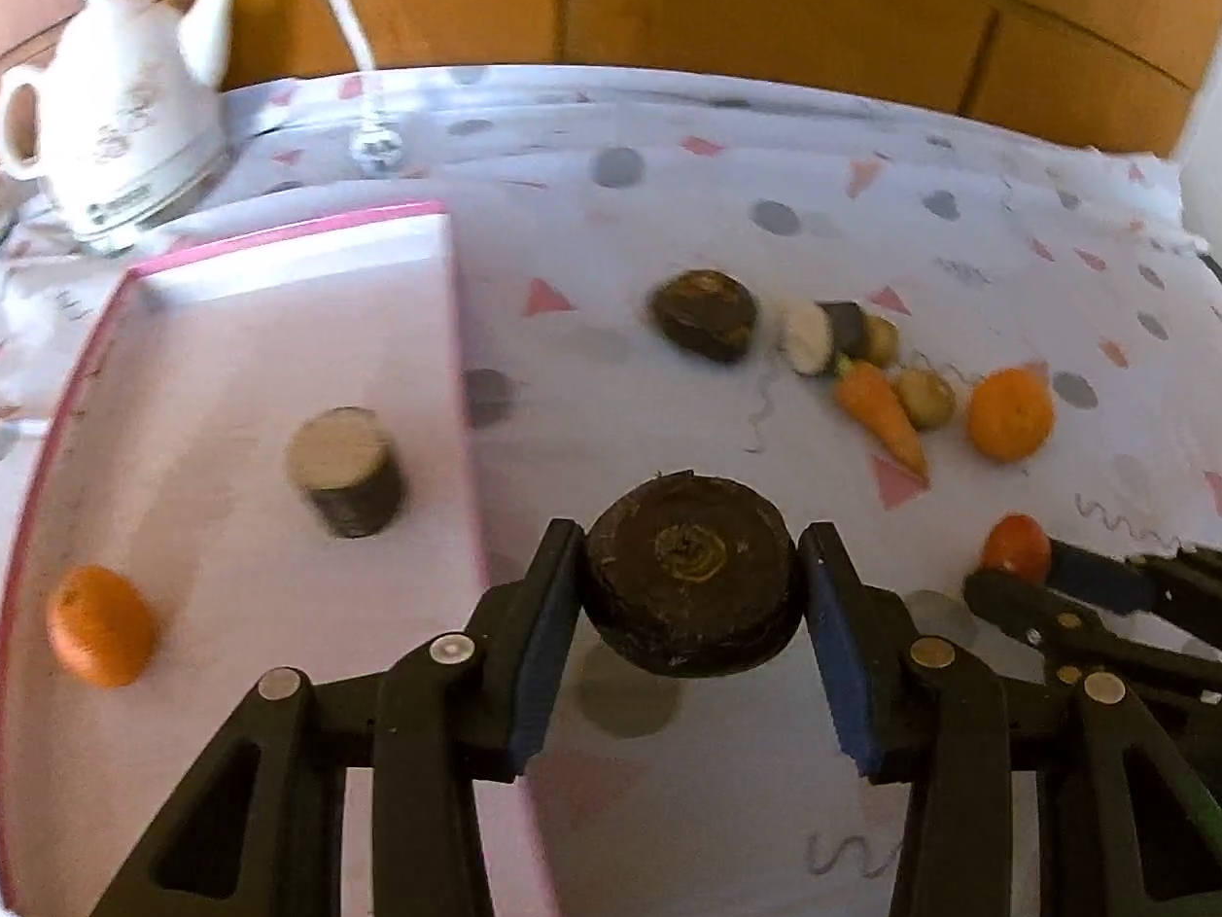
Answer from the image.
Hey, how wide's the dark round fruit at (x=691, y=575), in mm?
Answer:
about 41mm
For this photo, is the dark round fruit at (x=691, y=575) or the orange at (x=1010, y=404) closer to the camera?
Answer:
the dark round fruit
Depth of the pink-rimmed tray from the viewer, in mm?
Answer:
about 209mm
